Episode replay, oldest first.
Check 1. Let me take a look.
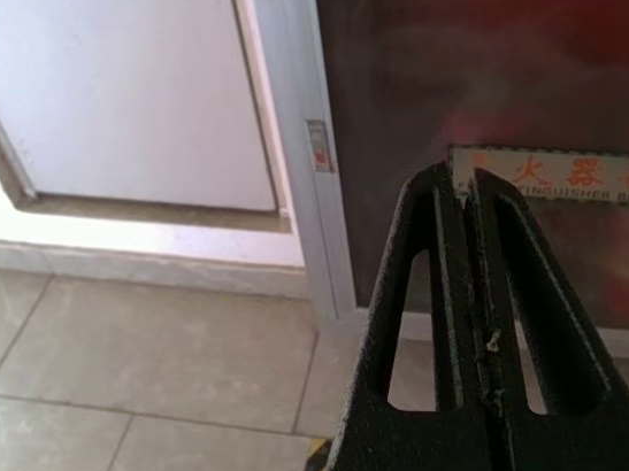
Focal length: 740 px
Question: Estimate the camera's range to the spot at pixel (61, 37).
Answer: 123.4 centimeters

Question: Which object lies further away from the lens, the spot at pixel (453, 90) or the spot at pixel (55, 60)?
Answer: the spot at pixel (55, 60)

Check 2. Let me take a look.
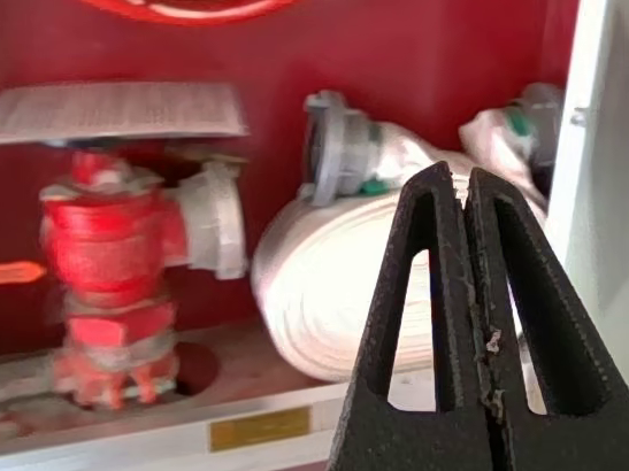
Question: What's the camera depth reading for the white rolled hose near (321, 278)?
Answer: 68.8 centimeters

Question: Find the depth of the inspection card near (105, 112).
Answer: 59.0 centimeters

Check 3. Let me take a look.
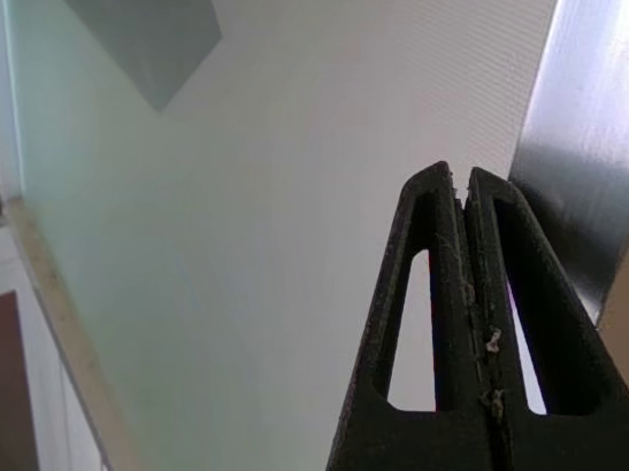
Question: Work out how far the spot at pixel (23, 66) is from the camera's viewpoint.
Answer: 61.9 centimeters

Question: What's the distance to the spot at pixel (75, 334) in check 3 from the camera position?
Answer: 62.7 centimeters

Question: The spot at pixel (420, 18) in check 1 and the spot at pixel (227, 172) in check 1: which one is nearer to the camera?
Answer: the spot at pixel (420, 18) in check 1

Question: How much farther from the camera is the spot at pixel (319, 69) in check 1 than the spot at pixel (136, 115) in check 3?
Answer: 44.1 centimeters

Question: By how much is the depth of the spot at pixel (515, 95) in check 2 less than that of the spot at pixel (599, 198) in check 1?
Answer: 13.8 centimeters

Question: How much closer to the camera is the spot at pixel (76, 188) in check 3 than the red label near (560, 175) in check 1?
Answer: 33.8 centimeters

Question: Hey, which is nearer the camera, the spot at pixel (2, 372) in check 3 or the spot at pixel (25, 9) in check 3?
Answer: the spot at pixel (25, 9) in check 3

